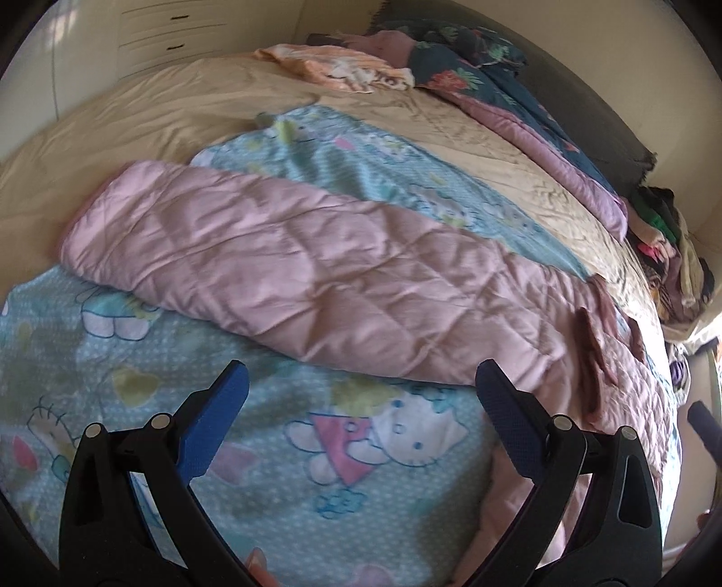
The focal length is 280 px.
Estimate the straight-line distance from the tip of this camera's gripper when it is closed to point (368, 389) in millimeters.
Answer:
51

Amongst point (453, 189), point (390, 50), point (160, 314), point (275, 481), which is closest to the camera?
point (275, 481)

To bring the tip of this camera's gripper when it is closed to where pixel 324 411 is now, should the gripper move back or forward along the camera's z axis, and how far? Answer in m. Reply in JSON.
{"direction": "forward", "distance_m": 0.026}

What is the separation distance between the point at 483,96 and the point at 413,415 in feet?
3.64

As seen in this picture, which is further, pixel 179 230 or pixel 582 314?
pixel 582 314

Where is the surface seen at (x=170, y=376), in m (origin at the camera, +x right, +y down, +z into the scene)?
(-0.118, 0.055, 0.137)

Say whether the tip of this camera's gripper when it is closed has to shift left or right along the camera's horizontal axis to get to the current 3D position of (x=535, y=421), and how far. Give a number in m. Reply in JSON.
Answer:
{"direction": "right", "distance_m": 0.054}

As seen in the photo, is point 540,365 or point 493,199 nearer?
point 540,365

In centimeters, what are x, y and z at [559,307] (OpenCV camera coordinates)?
(23.4, 2.4, 26.7)

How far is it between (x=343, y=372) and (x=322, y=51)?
0.93m

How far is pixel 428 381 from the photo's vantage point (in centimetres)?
17.0

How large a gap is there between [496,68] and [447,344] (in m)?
1.39

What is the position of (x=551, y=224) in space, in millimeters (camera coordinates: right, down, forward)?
(426, -141, 506)

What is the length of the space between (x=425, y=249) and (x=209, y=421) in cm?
21.2

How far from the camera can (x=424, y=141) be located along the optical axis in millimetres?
495

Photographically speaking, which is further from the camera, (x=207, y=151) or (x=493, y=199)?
(x=493, y=199)

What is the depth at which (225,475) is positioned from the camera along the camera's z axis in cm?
11.3

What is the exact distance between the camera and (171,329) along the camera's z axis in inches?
6.05

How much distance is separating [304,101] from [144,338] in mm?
499

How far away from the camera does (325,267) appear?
0.633 ft

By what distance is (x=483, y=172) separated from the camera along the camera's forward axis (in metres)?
0.51

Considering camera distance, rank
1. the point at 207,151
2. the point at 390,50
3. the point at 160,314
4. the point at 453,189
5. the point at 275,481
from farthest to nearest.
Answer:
the point at 390,50
the point at 453,189
the point at 207,151
the point at 160,314
the point at 275,481

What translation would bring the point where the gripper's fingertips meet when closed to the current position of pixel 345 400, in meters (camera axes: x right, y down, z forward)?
(-0.009, 0.036, 0.034)

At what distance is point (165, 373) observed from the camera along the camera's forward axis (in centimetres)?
13.6

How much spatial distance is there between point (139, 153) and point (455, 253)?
1.273ft

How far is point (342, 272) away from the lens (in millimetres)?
195

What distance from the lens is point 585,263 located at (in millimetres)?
482
